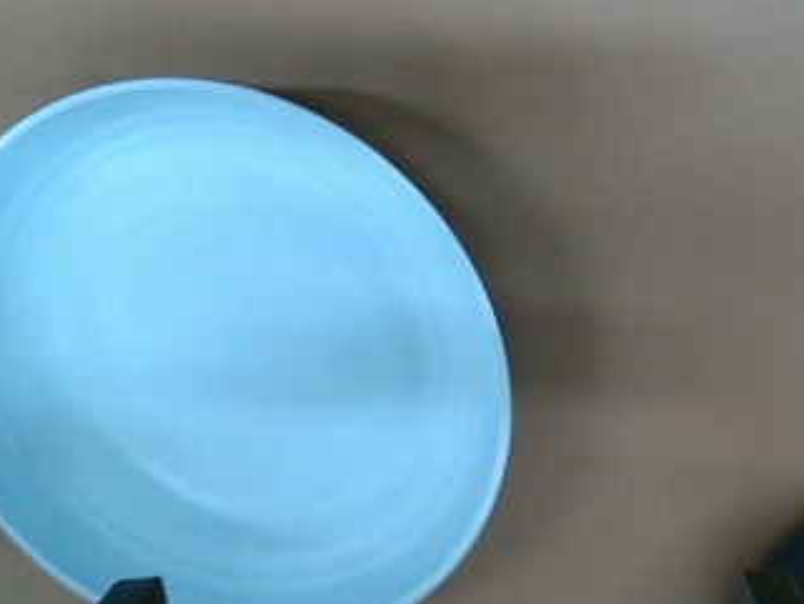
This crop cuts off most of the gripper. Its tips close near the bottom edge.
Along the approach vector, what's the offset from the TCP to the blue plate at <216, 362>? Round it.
I'd say 7 inches.
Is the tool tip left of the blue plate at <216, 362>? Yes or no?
no
